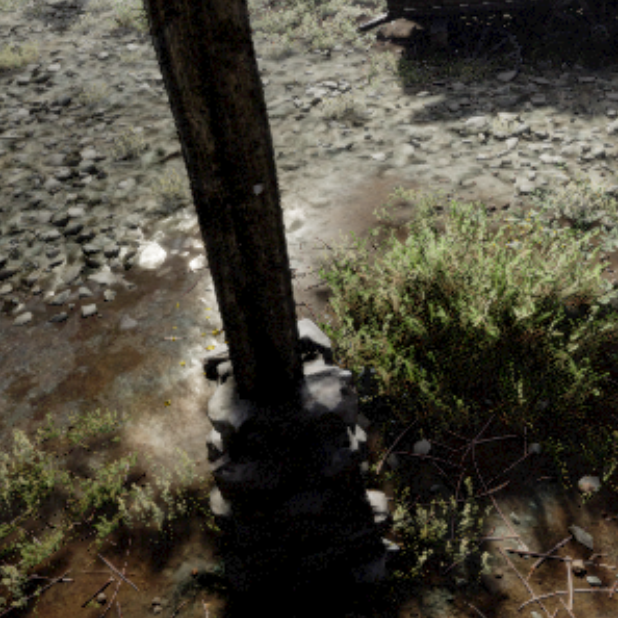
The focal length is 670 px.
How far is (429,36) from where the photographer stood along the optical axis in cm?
847

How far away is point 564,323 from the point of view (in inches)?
184

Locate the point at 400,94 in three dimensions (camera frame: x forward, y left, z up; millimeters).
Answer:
(7352, -1025, 2458)

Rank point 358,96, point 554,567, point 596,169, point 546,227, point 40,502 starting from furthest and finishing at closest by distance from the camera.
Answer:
point 358,96, point 596,169, point 546,227, point 40,502, point 554,567

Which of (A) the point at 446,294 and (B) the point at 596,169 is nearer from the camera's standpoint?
(A) the point at 446,294

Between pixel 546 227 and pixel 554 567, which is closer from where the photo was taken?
pixel 554 567

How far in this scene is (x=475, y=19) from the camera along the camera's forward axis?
343 inches

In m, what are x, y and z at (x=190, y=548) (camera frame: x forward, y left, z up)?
(3.78, 0.65, -1.24)

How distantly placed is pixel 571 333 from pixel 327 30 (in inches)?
237

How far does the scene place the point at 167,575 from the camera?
3.69 meters

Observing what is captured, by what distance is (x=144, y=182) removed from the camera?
654 cm

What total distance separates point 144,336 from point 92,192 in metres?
2.22

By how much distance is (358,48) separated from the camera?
27.7ft

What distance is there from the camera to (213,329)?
194 inches

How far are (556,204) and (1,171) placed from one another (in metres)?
5.66

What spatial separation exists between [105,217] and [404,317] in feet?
10.4

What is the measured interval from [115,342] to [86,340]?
0.79ft

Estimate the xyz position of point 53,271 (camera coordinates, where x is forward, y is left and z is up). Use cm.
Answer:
(562, 222, 35)

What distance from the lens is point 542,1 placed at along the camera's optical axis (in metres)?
7.43

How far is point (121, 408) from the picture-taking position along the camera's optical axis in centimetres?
449

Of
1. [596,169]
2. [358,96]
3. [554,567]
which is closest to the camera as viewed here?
[554,567]

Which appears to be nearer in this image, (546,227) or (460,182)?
(546,227)

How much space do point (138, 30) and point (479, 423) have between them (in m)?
8.35
